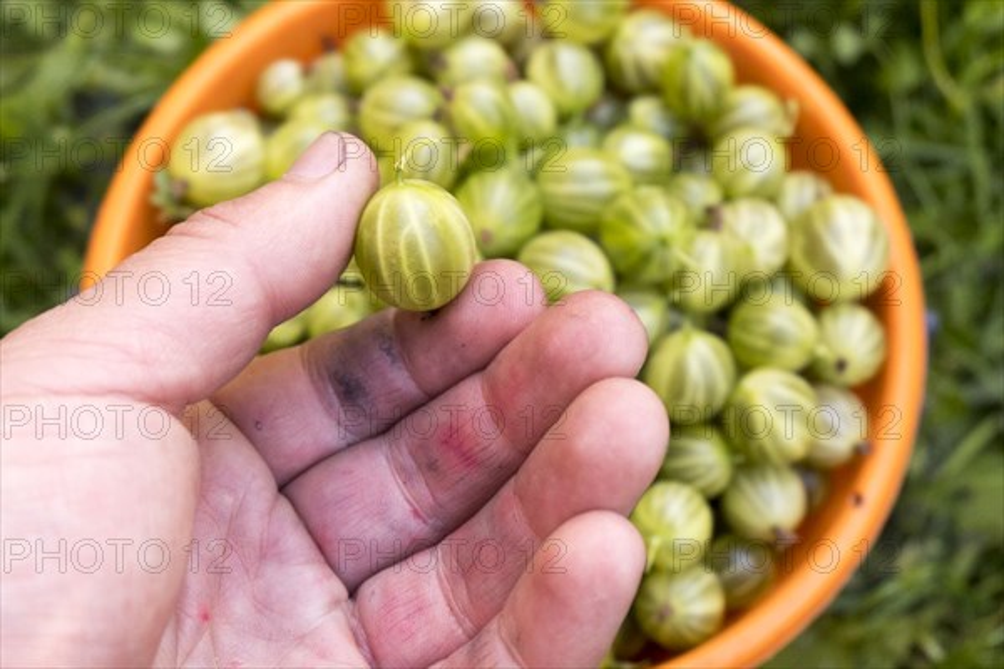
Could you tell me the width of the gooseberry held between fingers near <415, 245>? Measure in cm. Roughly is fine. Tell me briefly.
I'd put it at 2 centimetres.
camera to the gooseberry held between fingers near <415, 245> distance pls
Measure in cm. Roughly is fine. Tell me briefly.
Somewhere near 25 centimetres.
